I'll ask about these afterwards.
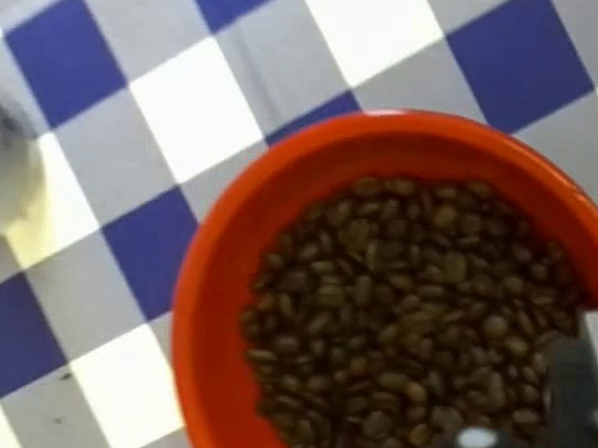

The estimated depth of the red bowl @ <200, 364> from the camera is 13.5 inches.
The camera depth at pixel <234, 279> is 13.8 inches.
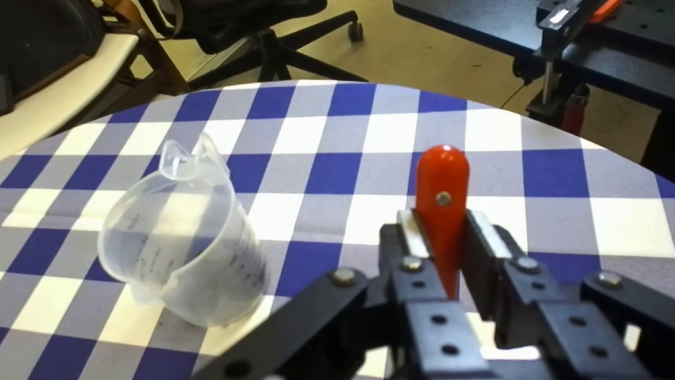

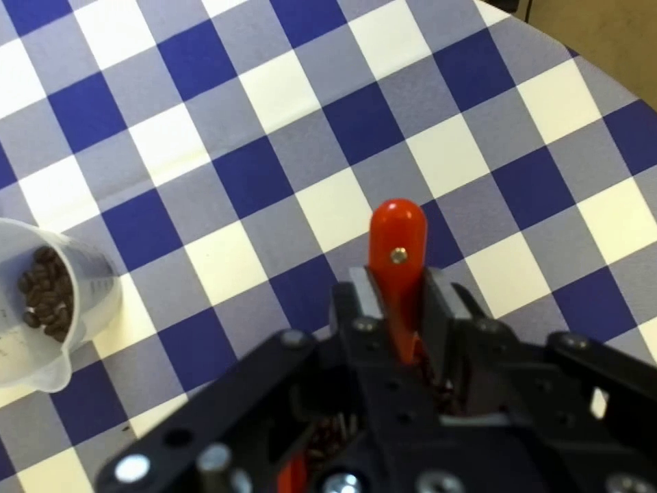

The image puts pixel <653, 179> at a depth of 13.6 inches.
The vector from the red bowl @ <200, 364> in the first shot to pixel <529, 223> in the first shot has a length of 5.0 inches.
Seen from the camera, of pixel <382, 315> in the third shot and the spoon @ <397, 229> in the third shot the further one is the spoon @ <397, 229> in the third shot.
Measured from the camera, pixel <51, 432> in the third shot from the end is 16.9 inches away.
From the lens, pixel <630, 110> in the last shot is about 13.6 inches away.
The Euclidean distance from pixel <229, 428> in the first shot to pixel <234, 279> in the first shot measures 2.1 inches.
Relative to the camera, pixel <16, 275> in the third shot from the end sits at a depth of 16.9 inches.
